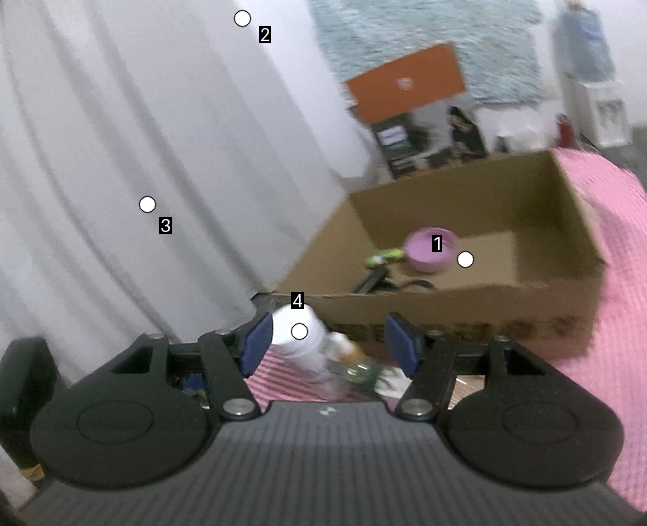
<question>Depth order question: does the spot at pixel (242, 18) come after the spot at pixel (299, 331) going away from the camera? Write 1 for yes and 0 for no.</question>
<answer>1</answer>
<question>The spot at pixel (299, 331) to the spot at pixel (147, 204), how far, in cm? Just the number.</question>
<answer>109.0</answer>
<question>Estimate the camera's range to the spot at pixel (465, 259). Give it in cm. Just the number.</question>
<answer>38.7</answer>
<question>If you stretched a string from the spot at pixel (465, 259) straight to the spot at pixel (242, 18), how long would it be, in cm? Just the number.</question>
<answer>154.1</answer>
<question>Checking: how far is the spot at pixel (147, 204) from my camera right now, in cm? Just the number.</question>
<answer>106.2</answer>
